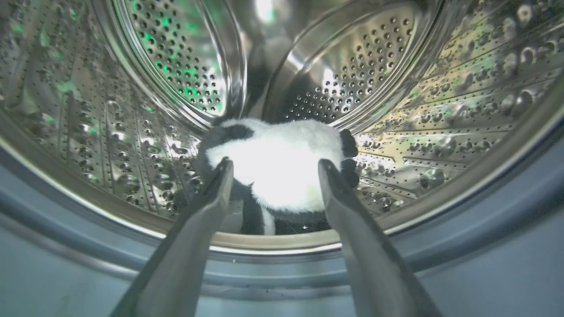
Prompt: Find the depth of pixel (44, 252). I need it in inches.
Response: 4.6

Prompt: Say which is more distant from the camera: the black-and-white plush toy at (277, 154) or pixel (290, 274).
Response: black-and-white plush toy at (277, 154)

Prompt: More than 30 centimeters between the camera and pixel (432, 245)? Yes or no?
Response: no

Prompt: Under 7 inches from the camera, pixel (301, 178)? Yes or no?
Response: no

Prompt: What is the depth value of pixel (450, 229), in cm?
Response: 12.1

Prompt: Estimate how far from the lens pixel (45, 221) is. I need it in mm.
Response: 125

